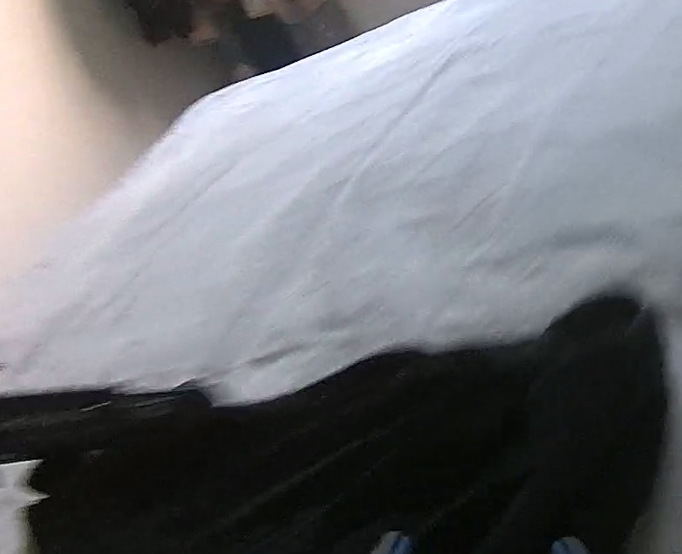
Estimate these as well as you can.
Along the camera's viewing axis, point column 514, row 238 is 35.0 cm out.
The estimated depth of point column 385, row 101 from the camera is 75.3 cm.
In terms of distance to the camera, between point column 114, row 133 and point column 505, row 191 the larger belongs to point column 114, row 133.
